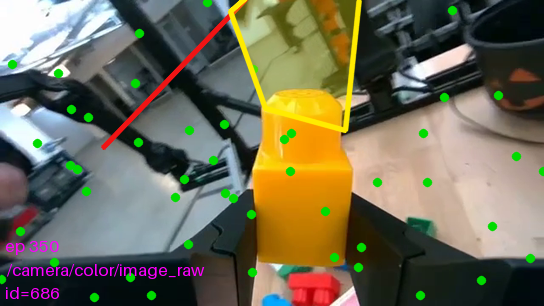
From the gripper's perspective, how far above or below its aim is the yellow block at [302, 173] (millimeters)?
20 up

